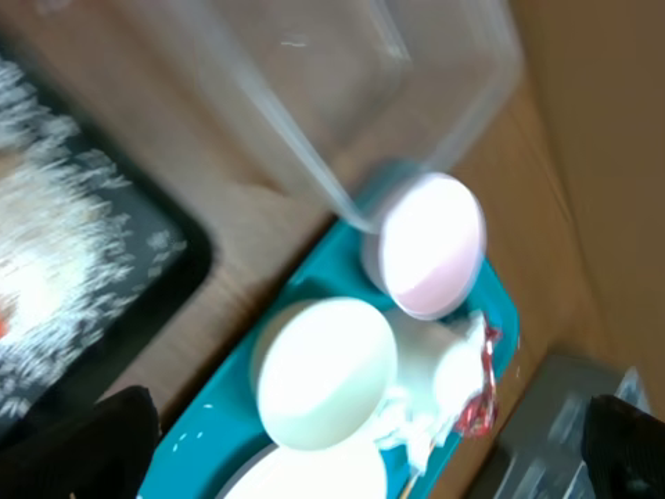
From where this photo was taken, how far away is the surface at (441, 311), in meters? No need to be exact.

About 0.39 meters.

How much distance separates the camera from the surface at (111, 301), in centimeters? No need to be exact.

About 29 centimeters.

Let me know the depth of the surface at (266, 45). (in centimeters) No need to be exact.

About 31 centimeters.

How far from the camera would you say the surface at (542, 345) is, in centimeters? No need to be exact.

About 60 centimeters.

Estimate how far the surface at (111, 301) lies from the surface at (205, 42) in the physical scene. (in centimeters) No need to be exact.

About 17 centimeters.

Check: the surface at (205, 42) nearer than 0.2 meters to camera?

No.

